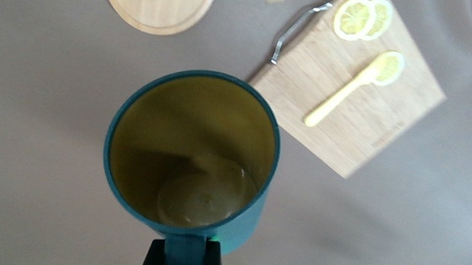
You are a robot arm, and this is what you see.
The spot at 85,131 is 0.000 metres above the table.
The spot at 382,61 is 0.019 metres above the table.
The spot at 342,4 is 0.016 metres above the table.
